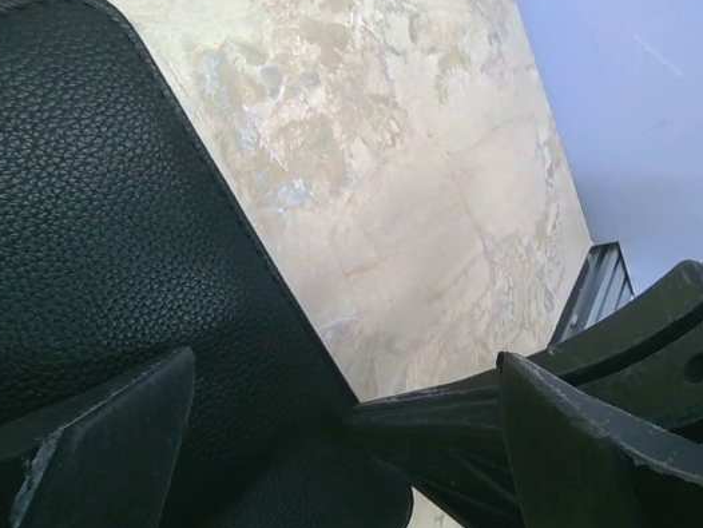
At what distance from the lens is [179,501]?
158mm

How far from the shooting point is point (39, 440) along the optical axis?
0.084m

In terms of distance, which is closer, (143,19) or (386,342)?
(143,19)

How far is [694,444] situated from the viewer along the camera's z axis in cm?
8.1

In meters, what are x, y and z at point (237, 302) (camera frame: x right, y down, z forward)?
(-0.038, 0.013, 0.177)

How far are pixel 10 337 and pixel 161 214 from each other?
0.176 ft

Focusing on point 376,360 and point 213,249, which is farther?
point 376,360

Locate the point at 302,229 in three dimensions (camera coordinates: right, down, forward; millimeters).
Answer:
(-22, -16, 243)

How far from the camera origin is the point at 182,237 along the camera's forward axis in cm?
16.7

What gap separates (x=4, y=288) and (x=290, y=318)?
0.301ft

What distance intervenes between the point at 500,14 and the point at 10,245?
44.1 centimetres

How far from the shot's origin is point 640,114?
0.520 m

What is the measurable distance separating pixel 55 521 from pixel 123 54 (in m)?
0.135

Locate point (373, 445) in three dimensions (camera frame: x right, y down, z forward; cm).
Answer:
(0.7, 6.1, 17.3)

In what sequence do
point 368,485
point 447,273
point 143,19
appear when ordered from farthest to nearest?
point 447,273 > point 368,485 > point 143,19

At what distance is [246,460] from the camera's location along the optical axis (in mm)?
174

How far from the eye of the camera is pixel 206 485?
6.45 inches

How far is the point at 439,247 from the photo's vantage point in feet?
1.075

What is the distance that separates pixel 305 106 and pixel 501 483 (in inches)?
7.41

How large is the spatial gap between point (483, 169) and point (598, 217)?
0.927ft

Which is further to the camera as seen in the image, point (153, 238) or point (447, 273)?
point (447, 273)

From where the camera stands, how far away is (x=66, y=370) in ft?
0.455

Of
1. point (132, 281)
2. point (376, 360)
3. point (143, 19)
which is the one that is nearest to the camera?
point (132, 281)
